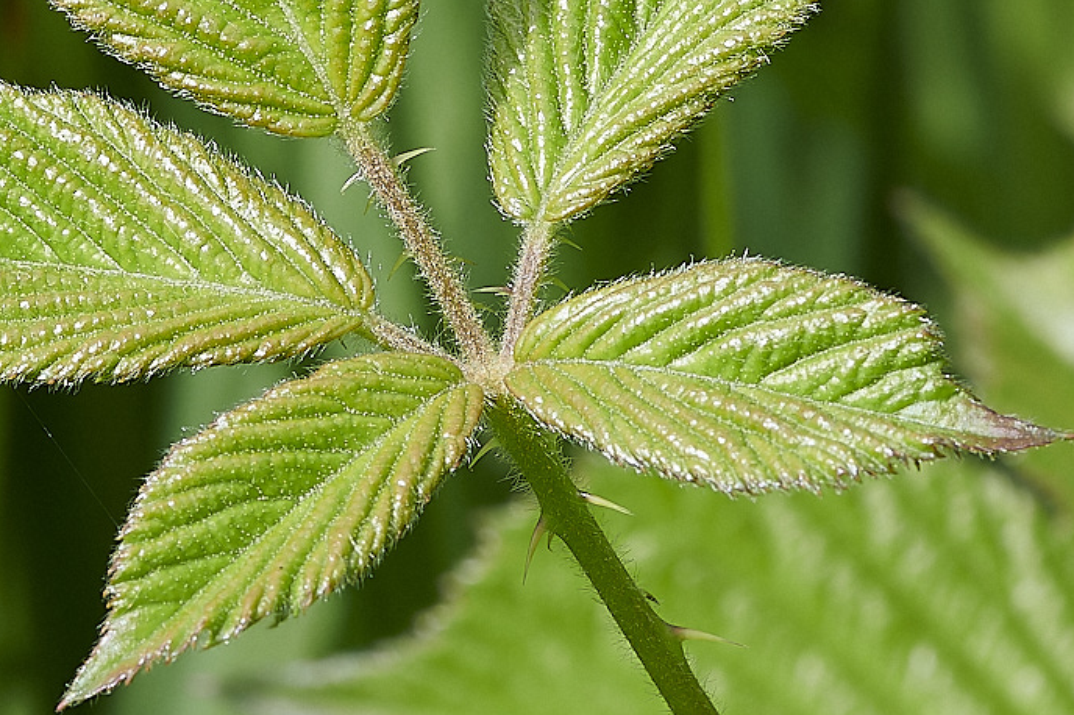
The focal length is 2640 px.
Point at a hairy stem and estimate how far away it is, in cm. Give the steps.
Location: (422, 245)
Edges: (352, 124), (492, 367)
Apparent span = sqrt((492 - 352)^2 + (367 - 124)^2) = 280 px
Physical span: about 1.9 cm
Depth = focal length * physical span / apparent span = 2640 * 1.9 / 280 = 17.9 cm
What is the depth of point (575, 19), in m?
0.19
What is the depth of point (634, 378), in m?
0.17
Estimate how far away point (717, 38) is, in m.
0.18
